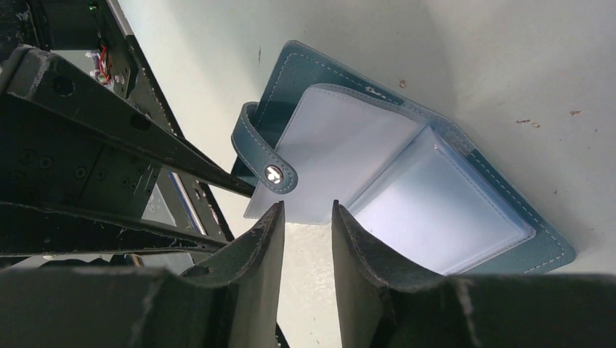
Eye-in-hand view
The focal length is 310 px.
Under 6 centimeters from the camera, the point at (x=276, y=209)? -> No.
Under 40 centimeters from the camera, the point at (x=263, y=61)? -> Yes.
Under 1.3 centimeters from the camera, the point at (x=575, y=306)? -> No.
Under 49 centimeters from the camera, the point at (x=189, y=108)? -> Yes.
Under 4.2 centimeters from the camera, the point at (x=351, y=233)? -> No.
